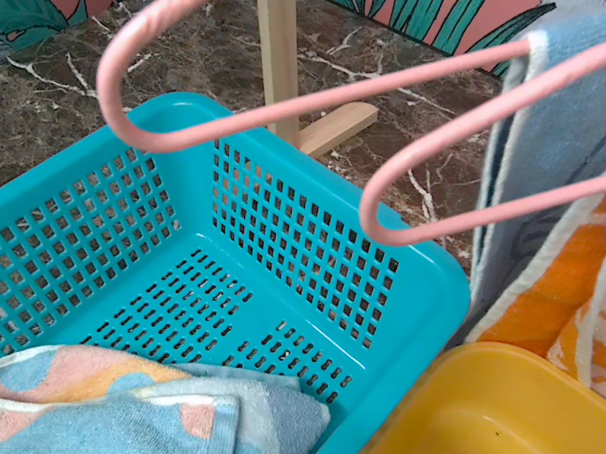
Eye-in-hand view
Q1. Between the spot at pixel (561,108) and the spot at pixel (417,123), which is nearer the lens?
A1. The spot at pixel (561,108)

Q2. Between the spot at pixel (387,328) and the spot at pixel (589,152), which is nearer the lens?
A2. The spot at pixel (589,152)

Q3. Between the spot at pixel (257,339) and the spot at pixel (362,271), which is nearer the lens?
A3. The spot at pixel (362,271)

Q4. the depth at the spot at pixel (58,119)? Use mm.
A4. 522 mm

